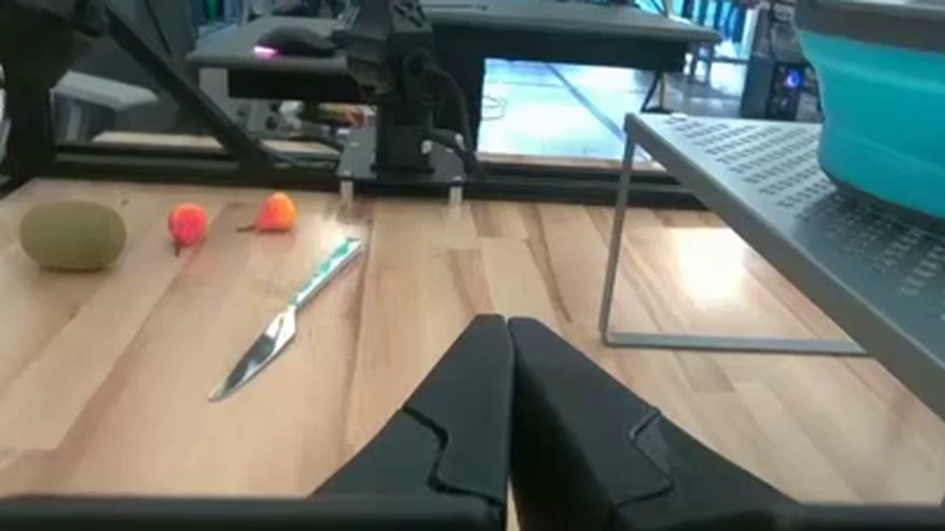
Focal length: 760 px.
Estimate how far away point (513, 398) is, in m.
0.083
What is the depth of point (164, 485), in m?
0.351
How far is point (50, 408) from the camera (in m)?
0.400
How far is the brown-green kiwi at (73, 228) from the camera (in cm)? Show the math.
Actual size ≈ 5.2 cm
Endpoints: (73, 200), (73, 272)
Size in pixels = 272 − 200 = 72 px
Distance = focal length × actual size ÷ size in pixels = 760 × 5.2 ÷ 72 = 54.9 cm
